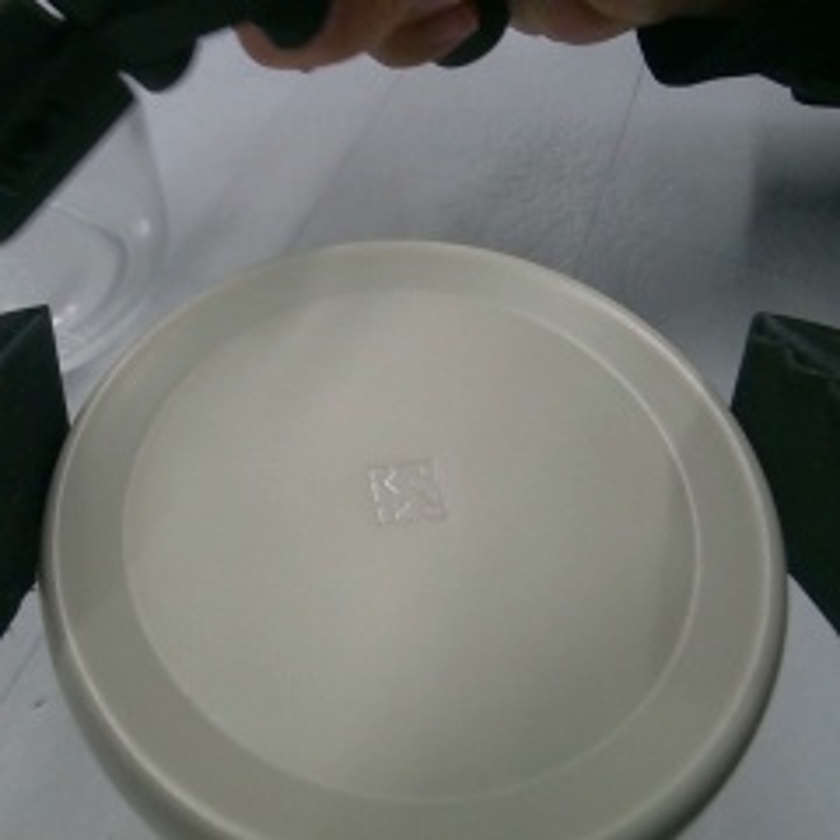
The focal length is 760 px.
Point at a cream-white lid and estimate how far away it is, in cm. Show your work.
Location: (414, 540)
Endpoints: (47, 540), (778, 540)
Span in the image = 778 - 47 = 731 px
Actual span ≈ 7.0 cm
Distance from the camera = focal length · actual span / span in the image = 760 · 7.0 / 731 = 7.3 cm
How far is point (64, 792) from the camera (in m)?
0.16
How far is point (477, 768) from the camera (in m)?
0.06
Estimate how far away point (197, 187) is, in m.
0.27
